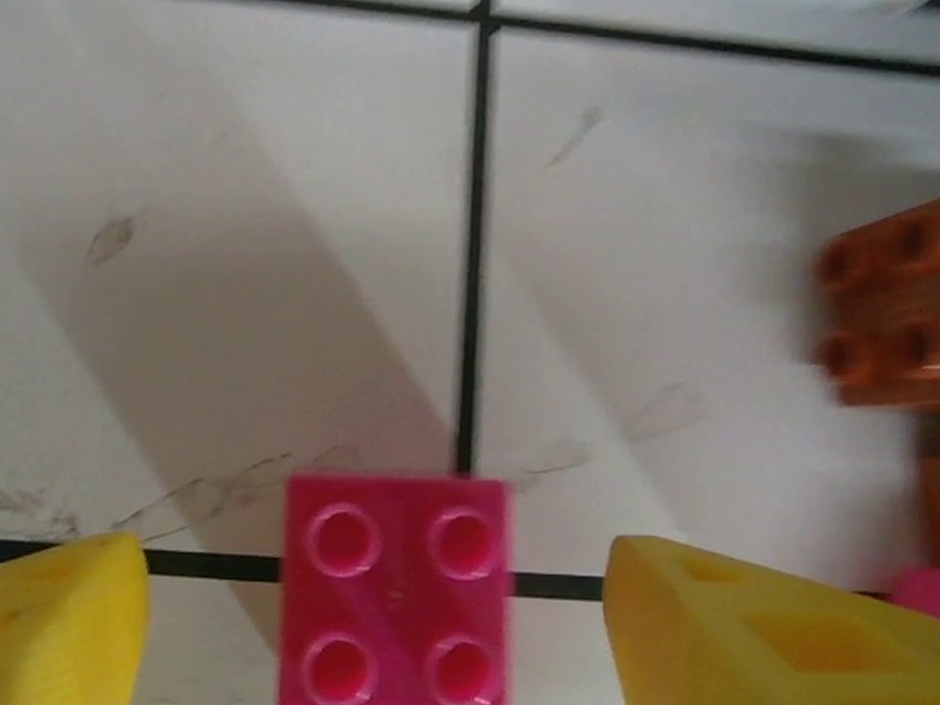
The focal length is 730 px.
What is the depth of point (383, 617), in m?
0.095
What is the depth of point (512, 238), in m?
0.129
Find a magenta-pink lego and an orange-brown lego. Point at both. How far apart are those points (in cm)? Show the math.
Magenta-pink lego: pixel (396, 560), depth ~ 9.6 cm
Orange-brown lego: pixel (887, 273), depth ~ 11.5 cm
Gap in the image plane ~ 8.8 cm
Depth gap = 11.5 - 9.6 = 1.9 cm
Straight-line distance = sqrt(gap in the image plane**2 + depth gap**2) = sqrt(8.8**2 + 1.9**2) = 9.0 cm
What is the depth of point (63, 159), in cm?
12.5
